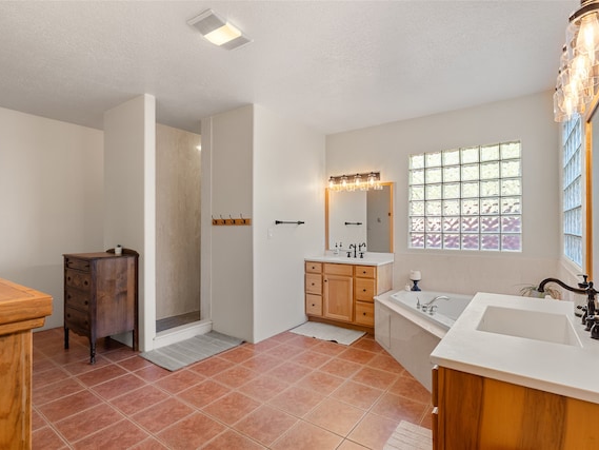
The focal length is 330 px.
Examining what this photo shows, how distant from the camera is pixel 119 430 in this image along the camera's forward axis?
2.08 metres

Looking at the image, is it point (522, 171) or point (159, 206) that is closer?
point (522, 171)

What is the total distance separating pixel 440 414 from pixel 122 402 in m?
2.29

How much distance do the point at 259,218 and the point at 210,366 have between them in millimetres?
1523

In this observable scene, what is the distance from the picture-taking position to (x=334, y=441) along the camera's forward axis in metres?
1.94

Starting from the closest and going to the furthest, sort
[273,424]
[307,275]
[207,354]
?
1. [273,424]
2. [207,354]
3. [307,275]

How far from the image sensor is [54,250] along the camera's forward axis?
412 centimetres

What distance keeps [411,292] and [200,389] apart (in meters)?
2.39

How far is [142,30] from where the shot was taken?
2.21 meters

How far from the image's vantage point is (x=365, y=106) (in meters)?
3.59

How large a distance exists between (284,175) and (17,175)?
118 inches

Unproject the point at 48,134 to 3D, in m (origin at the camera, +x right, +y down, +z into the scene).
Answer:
(-3.00, -1.09, 4.07)

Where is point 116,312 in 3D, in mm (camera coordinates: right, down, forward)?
(-1754, 839, 3234)

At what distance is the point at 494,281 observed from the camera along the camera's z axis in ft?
11.1

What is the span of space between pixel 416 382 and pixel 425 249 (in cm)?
170

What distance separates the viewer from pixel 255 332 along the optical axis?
3.55 meters

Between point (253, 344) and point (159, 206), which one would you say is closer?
point (253, 344)

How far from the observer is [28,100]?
3491 mm

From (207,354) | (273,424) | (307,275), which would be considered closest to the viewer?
(273,424)

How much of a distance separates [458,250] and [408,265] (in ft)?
1.95

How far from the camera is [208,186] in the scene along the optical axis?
4025 mm

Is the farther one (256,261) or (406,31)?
(256,261)

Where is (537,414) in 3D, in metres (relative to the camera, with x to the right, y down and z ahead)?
(0.69, 0.55, 0.93)
